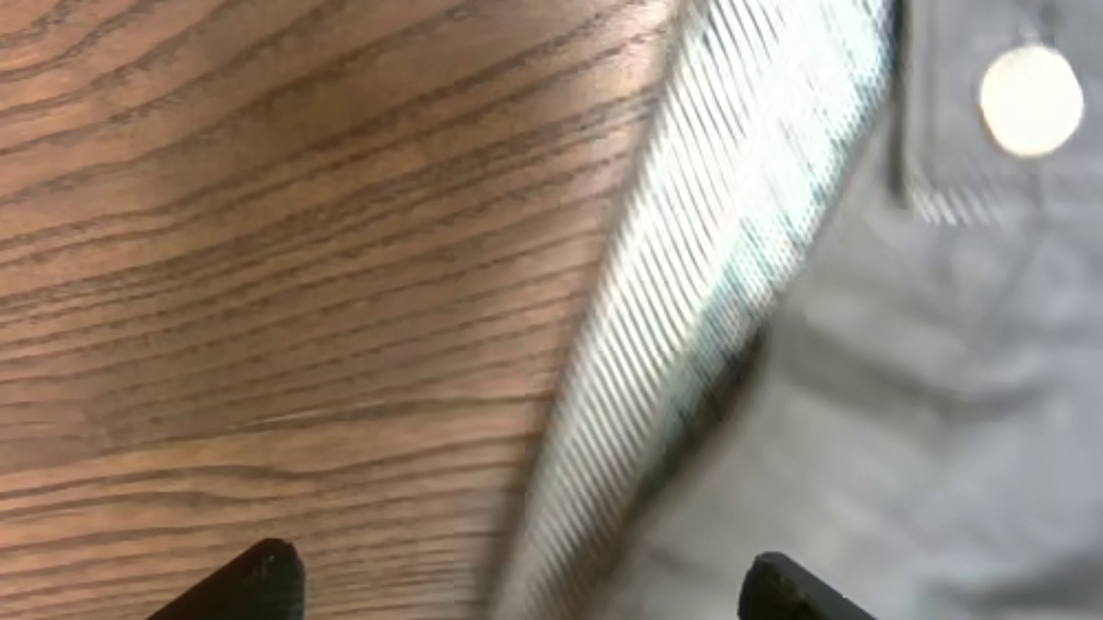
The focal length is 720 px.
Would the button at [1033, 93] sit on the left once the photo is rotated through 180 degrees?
Yes

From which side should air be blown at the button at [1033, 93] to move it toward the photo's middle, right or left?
Right

